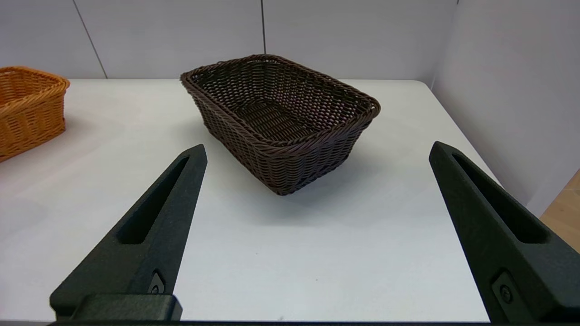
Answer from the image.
Operator: Work out how far the spot at (434, 26) is from the camera's viewpoint.
Robot: Roughly 0.59 m
Operator: does the spot at (355, 136) exceed 0.2 m in distance from the camera
Robot: Yep
Operator: Depth comparison between the spot at (35, 144) and the spot at (529, 284): which is farther?
Robot: The spot at (35, 144)
Operator: Which one is more distant from the lens: the spot at (473, 222) or the spot at (193, 95)?
Robot: The spot at (193, 95)
Operator: What's the z-distance of the spot at (299, 66) from the camera?
Robot: Roughly 0.49 m
